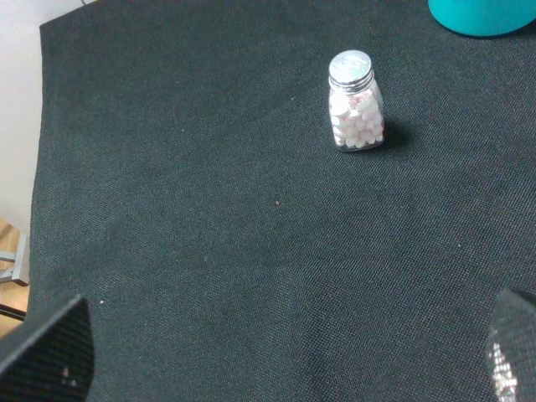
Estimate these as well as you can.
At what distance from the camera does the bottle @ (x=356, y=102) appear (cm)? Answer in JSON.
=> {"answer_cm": 39.2}
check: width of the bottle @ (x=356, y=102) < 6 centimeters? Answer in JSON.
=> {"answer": true}
